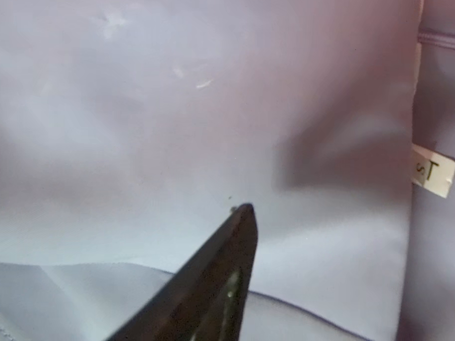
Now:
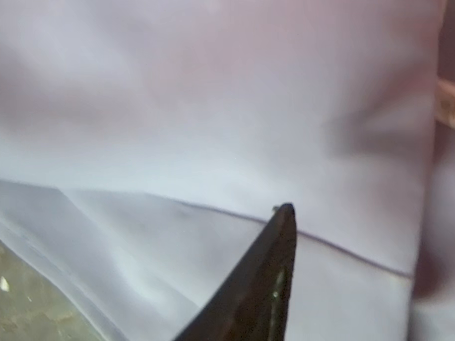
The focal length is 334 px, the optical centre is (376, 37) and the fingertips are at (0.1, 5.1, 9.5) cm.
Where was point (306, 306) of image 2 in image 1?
out of view
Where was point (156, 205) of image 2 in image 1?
[136, 275]
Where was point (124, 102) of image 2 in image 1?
[112, 178]
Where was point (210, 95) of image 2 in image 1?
[193, 172]
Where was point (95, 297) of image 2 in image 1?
out of view
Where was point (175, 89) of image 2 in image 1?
[161, 164]
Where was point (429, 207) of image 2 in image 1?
[408, 270]
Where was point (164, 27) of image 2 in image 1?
[150, 107]
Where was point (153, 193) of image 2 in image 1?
[134, 263]
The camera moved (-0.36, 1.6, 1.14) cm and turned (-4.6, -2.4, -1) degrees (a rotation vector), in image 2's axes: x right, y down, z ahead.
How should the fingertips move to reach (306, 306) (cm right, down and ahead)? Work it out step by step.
In image 1: out of view, so can't triangulate
Depth ≈ 12.5 cm
Right of the camera ≈ -2.6 cm
Down from the camera ≈ 9.4 cm
Offset = (right, down, depth) − fingertips = (-2.6, 9.4, 12.5) − (0.1, 5.1, 9.5) = (-2.7, 4.3, 3.0) cm
Between the fingers? no
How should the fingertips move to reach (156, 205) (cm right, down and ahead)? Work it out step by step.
In image 1: (136, 275)
Lens distortion: small, but non-square pixels can throw off triangulation
Depth ≈ 13.6 cm
Right of the camera ≈ -9.0 cm
Down from the camera ≈ 6.4 cm
Offset = (right, down, depth) − fingertips = (-9.0, 6.4, 13.6) − (0.1, 5.1, 9.5) = (-9.1, 1.3, 4.1) cm
Between the fingers? no
